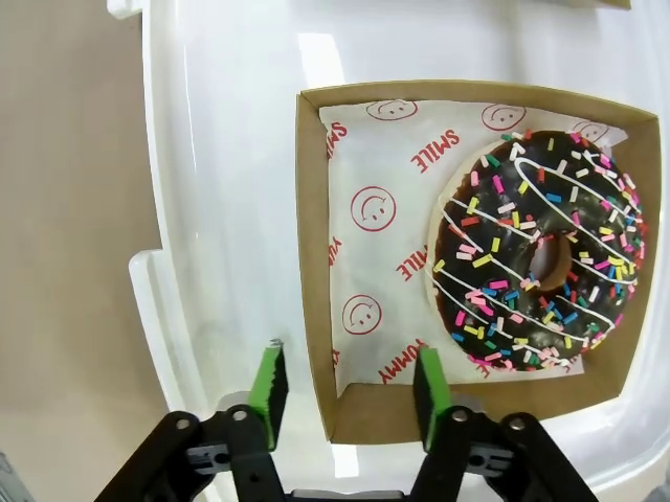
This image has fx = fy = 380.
| depth to the matt brown cardboard box near x=309, y=261 (cm) | 13.4 |
| depth to the spot at pixel x=104, y=394 (cm) | 18.6 |
| depth to the spot at pixel x=175, y=116 (cm) | 13.4 |
